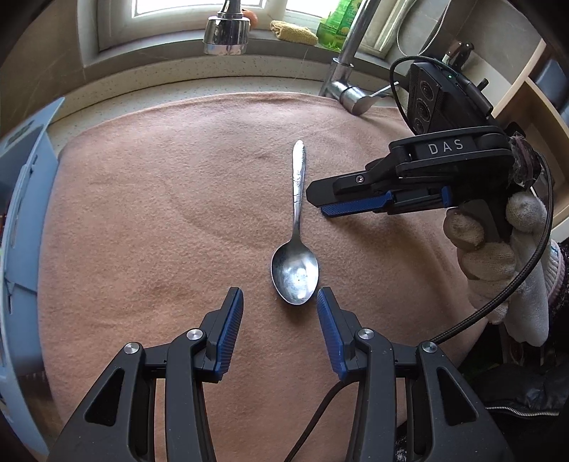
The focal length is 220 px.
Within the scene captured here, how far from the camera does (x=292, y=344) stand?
135 mm

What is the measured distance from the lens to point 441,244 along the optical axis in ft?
0.674

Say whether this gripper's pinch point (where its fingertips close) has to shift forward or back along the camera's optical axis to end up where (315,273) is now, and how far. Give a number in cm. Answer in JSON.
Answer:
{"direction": "forward", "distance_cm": 2.7}

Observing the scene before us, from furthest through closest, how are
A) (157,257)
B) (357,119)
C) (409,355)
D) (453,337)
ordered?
(357,119) → (453,337) → (157,257) → (409,355)

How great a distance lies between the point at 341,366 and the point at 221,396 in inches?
3.62

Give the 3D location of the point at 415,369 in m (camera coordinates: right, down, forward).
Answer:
(0.052, 0.052, 0.061)

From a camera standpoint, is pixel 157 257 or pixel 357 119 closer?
pixel 157 257

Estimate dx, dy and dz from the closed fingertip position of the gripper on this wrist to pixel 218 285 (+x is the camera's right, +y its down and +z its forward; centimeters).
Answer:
(-4.2, -0.1, 1.1)

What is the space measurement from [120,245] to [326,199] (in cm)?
15.6

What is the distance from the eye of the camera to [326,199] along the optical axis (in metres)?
0.143

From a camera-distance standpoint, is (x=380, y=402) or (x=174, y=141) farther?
(x=174, y=141)

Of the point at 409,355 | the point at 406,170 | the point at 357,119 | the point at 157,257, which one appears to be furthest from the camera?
the point at 357,119

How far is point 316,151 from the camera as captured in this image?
21.9cm

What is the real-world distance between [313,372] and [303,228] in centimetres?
11.0

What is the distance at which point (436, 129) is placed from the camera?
5.16 inches

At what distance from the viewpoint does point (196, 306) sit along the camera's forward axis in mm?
132

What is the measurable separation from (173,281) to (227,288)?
0.127ft

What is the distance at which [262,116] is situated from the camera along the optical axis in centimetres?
22.8

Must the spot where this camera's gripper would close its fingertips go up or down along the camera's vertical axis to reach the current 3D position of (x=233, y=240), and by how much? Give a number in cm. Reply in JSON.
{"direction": "up", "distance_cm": 3.2}

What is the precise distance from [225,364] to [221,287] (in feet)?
0.236

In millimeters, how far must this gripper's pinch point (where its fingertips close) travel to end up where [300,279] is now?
27

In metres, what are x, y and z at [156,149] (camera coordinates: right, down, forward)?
(-0.122, -0.086, 0.178)

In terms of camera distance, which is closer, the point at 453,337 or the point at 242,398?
the point at 242,398

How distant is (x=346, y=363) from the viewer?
0.068 m

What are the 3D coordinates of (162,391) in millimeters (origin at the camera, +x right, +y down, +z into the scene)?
(-76, 100, 99)

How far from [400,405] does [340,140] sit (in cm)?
28.8

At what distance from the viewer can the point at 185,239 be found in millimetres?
150
